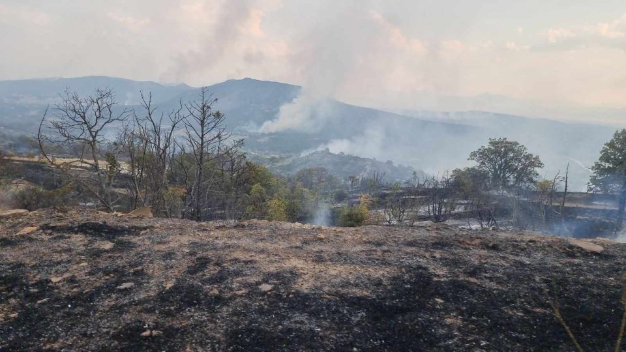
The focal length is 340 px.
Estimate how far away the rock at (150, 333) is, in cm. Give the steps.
Endpoints: (140, 333), (163, 333)
Actual span: about 28.6 cm
Span in pixels = 163 - 140 = 23 px
Depth = focal length * actual span / span in pixels = 340 * 28.6 / 23 = 422.8 cm
